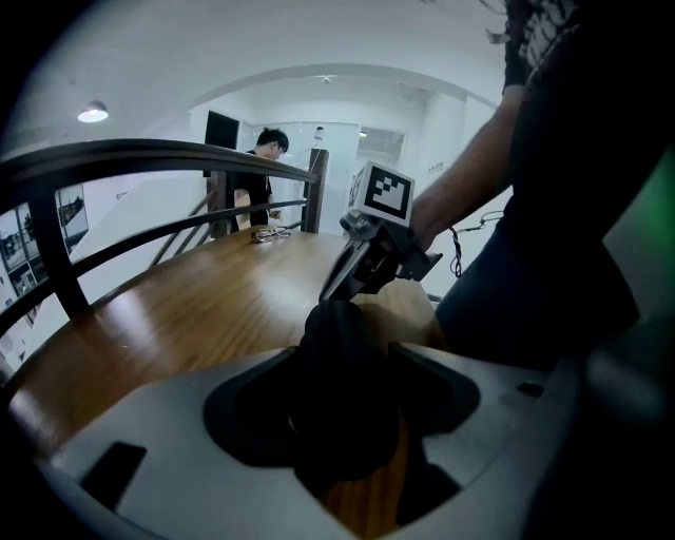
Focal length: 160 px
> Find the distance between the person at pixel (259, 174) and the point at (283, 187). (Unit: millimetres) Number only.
3050
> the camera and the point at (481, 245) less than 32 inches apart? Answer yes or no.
no
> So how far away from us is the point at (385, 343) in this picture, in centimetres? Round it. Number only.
19
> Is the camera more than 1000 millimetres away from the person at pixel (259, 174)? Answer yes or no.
no
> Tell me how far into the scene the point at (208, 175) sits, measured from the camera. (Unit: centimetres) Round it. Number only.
222
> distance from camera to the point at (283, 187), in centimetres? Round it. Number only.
322
